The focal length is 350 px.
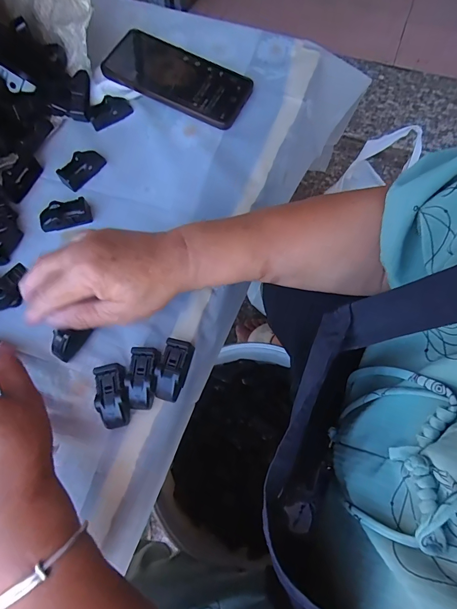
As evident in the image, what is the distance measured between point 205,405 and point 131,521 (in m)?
0.260

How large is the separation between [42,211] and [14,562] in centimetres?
29.8

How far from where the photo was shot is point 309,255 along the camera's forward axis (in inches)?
11.49

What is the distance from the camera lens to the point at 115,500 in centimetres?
27.1

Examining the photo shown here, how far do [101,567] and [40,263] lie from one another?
0.217m

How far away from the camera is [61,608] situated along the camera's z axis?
18.8 centimetres

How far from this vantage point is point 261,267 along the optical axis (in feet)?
0.953

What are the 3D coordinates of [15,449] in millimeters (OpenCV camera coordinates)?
(-136, 93, 223)

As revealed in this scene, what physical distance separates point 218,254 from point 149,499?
206mm

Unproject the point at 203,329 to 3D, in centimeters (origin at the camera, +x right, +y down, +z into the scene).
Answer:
(-2.3, 2.3, 32.1)

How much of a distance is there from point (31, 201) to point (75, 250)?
0.514 ft

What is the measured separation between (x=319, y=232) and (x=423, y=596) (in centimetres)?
23.1

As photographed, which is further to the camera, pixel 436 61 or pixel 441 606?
pixel 436 61

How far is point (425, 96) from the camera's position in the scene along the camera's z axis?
1037 millimetres

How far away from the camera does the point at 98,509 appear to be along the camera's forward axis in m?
0.264

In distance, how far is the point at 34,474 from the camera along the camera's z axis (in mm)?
220

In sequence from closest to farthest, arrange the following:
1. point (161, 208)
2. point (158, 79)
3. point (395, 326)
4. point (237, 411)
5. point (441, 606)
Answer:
point (441, 606) → point (395, 326) → point (161, 208) → point (158, 79) → point (237, 411)

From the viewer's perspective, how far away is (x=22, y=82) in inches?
14.43

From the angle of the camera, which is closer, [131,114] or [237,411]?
[131,114]

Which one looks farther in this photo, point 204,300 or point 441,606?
point 204,300

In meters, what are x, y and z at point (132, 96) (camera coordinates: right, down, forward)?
(-0.112, -0.244, 0.410)

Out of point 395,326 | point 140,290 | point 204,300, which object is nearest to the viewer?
point 395,326

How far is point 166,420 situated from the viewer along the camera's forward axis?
297 millimetres
